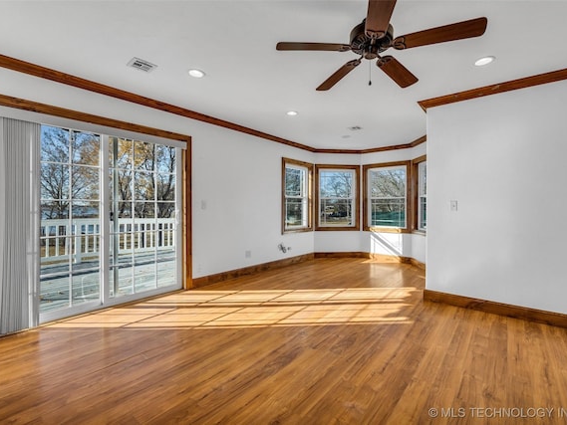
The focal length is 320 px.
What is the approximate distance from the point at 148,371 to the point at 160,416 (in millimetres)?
552

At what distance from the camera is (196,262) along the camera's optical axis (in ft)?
15.2

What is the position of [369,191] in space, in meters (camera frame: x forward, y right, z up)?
(7.12, 1.95, 0.48)

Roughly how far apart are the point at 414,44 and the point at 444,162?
2171 millimetres

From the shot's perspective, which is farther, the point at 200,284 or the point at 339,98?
the point at 200,284

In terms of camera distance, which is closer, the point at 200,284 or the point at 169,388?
the point at 169,388

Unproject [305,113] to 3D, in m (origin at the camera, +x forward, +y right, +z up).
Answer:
(4.46, 0.31, 1.40)

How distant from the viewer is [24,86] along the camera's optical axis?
306 cm

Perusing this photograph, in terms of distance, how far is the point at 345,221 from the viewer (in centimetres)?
728

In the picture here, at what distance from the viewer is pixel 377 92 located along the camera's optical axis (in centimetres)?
357

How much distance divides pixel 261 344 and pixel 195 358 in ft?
1.84

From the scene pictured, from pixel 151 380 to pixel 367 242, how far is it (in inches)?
223

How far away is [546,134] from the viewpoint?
3129 mm

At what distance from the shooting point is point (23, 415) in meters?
1.92

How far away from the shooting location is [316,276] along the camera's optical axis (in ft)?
17.7

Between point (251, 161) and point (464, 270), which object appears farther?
point (251, 161)

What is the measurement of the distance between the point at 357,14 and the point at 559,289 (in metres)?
3.23

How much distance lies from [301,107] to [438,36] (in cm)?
237

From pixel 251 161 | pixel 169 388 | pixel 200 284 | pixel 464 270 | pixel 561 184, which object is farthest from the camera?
pixel 251 161

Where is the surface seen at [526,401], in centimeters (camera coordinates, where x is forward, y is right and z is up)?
(195, 153, -119)

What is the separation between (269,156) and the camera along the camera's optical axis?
19.6 ft

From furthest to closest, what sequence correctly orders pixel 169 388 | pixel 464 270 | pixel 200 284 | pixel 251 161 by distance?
pixel 251 161, pixel 200 284, pixel 464 270, pixel 169 388

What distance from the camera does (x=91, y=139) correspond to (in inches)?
142
